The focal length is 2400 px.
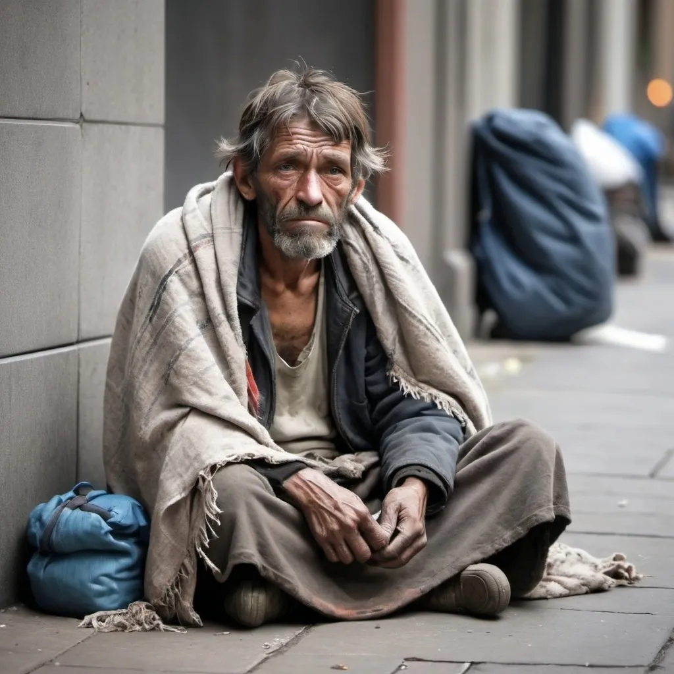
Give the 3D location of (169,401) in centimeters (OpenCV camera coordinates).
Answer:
(-48, 18, 681)

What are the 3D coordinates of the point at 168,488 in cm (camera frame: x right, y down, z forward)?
(-46, 41, 652)

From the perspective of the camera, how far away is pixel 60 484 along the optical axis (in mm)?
7519

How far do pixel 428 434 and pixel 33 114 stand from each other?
1.51 metres

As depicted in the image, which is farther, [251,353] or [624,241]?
[624,241]

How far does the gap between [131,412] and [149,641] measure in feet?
2.99

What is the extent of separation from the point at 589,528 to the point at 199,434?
2272 mm

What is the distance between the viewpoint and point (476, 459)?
6980mm

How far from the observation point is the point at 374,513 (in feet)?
23.1

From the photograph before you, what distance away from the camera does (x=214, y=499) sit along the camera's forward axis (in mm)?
6398

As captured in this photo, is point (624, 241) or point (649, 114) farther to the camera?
point (649, 114)

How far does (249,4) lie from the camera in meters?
11.9

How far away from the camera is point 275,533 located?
6.47m

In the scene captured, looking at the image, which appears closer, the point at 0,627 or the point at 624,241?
the point at 0,627

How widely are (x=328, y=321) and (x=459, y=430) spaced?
0.51 metres

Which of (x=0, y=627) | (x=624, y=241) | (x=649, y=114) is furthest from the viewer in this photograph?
(x=649, y=114)

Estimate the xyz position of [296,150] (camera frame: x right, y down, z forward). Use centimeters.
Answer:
(-12, -53, 687)

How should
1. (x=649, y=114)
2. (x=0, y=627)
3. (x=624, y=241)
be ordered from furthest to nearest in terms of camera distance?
(x=649, y=114), (x=624, y=241), (x=0, y=627)

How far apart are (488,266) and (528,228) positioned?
1.32 feet

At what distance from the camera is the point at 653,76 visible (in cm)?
7240

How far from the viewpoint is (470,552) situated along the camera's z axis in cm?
674

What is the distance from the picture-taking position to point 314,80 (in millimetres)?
7056

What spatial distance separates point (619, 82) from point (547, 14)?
189 inches
